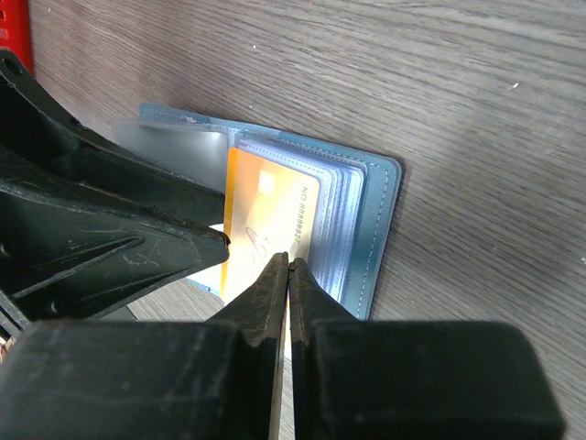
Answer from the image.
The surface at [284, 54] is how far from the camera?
0.149 m
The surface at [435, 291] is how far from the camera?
0.130 m
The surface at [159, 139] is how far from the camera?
0.187 m
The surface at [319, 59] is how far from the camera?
0.139 m
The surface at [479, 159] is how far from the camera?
0.110 m
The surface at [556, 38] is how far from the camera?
0.092 m
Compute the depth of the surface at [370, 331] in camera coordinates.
0.034 m
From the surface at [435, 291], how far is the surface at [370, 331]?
0.107 m
